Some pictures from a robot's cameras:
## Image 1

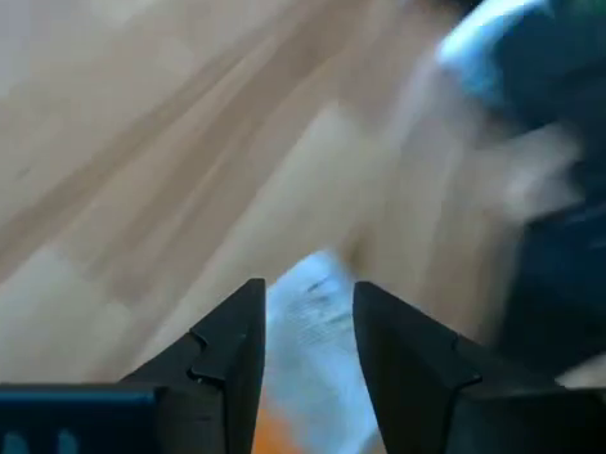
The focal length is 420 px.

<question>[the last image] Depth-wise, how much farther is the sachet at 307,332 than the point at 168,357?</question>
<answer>The difference in camera distance, the sachet at 307,332 minus the point at 168,357, is 9 centimetres.</answer>
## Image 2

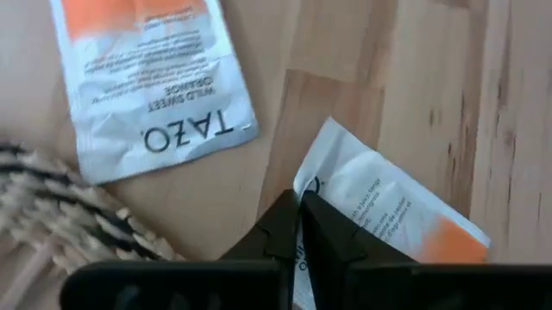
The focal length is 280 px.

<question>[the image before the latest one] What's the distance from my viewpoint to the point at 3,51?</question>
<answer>In camera coordinates, the point at 3,51 has a depth of 13 centimetres.</answer>
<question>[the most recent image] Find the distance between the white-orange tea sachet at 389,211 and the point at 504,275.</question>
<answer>The straight-line distance between the white-orange tea sachet at 389,211 and the point at 504,275 is 6 centimetres.</answer>
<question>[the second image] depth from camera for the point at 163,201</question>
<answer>The camera is separated from the point at 163,201 by 9 centimetres.</answer>
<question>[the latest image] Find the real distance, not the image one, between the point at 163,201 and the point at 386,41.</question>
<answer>Measured point to point, the point at 163,201 and the point at 386,41 are 10 centimetres apart.</answer>
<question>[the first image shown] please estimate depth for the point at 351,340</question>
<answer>From the lens, the point at 351,340 is about 16 centimetres away.</answer>
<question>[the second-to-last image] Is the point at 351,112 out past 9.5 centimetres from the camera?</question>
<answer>Yes.</answer>
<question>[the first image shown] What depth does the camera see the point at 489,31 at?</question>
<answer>Looking through the camera, the point at 489,31 is about 25 centimetres away.</answer>
